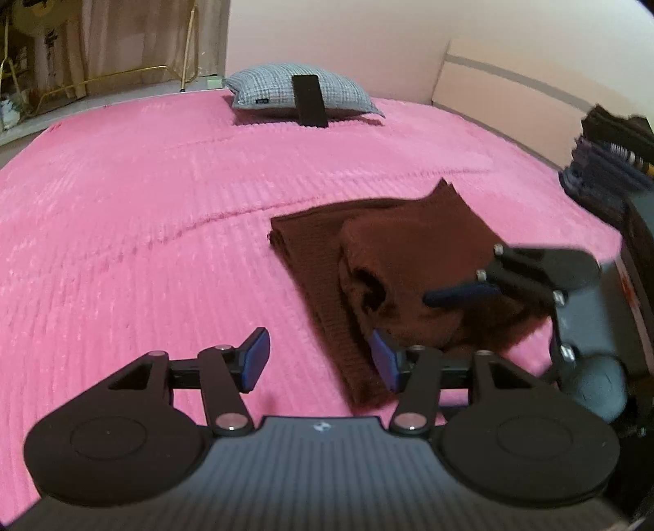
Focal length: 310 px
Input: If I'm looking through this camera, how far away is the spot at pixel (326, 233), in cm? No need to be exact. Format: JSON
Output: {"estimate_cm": 31}
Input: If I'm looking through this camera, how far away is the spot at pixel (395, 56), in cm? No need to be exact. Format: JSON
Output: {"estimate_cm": 130}
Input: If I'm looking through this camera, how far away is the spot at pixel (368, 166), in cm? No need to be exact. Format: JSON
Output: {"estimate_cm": 55}
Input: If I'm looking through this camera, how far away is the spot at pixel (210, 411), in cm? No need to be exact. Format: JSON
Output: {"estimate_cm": 7}
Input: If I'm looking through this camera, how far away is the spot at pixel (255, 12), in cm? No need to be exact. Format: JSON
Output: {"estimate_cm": 96}
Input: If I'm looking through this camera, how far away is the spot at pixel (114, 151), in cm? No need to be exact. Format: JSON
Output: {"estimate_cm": 53}
